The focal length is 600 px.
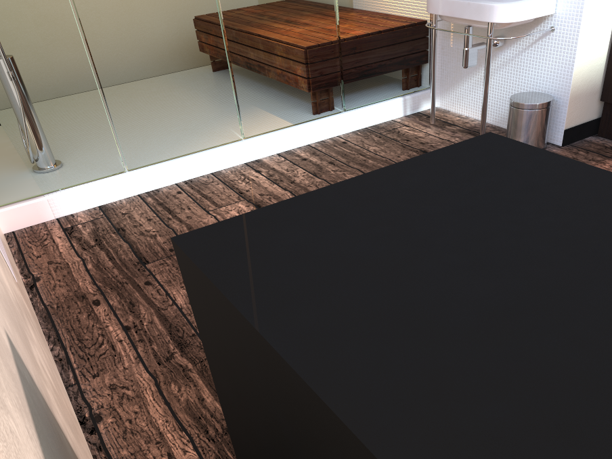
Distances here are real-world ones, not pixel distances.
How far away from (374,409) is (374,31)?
325cm

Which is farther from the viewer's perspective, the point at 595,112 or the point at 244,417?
the point at 595,112

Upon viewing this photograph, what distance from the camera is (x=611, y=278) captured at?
867 millimetres

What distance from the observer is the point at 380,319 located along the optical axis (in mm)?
834

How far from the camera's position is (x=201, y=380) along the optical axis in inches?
75.5

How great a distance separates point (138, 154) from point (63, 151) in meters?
0.37

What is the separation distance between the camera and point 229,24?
315 cm

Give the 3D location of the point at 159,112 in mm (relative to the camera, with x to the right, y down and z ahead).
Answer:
(-754, -603, 3140)

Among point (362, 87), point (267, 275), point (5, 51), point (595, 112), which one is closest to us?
point (267, 275)

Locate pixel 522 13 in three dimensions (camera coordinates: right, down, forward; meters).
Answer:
(1.06, -1.05, 2.95)

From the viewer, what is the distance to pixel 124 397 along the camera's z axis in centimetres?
189

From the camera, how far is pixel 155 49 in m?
3.01

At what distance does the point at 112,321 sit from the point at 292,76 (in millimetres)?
1832

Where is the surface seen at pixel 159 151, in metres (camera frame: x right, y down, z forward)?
(-0.78, -0.41, 3.23)

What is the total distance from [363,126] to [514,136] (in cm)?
97

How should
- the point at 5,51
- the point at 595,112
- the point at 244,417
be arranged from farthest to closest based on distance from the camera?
the point at 595,112 > the point at 5,51 > the point at 244,417

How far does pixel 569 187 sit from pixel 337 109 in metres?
2.67

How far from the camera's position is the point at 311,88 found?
3.55 metres

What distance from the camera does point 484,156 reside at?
130cm

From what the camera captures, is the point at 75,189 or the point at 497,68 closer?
the point at 75,189

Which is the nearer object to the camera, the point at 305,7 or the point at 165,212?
the point at 165,212

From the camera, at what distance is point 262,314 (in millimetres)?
872

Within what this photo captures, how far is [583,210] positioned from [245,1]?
8.26 ft
